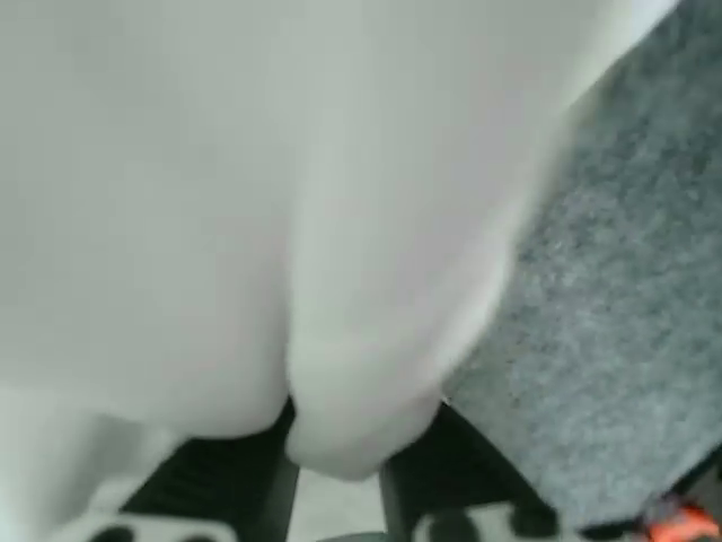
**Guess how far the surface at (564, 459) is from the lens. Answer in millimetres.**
About 162 millimetres

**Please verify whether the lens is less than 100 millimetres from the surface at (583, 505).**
No

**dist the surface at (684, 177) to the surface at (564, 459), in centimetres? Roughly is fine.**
About 10 centimetres

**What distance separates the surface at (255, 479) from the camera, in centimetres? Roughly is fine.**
About 12 centimetres

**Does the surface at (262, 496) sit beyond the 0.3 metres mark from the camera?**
No

